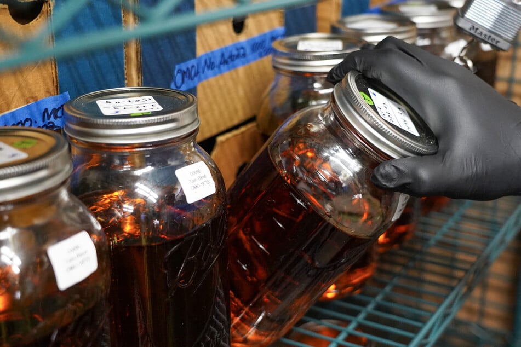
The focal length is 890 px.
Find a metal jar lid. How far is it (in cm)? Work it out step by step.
Position in the image: (130, 115)
Edge pixels: (64, 119), (197, 113)
Apparent span = √((197 - 64)² + (119 - 113)²) = 133 px
Actual span ≈ 8.7 cm
Distance from the camera = focal length · actual span / apparent span = 890 · 8.7 / 133 = 58.2 cm
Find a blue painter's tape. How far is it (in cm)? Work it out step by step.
Position in the image: (224, 59)
Edge pixels: (170, 85), (284, 32)
Apparent span = √((284 - 170)² + (85 - 32)²) = 126 px
Actual span ≈ 11.5 cm
Distance from the camera = focal length · actual span / apparent span = 890 · 11.5 / 126 = 81.2 cm
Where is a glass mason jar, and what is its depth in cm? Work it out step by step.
Position in the image: (313, 204)
Edge pixels: (232, 345), (385, 88)
Apparent span = √((385 - 232)² + (345 - 88)²) = 299 px
Actual span ≈ 22.8 cm
Distance from the camera = focal length · actual span / apparent span = 890 · 22.8 / 299 = 67.9 cm
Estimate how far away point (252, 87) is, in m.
0.872
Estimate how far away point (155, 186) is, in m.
0.592
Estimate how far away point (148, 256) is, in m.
0.599
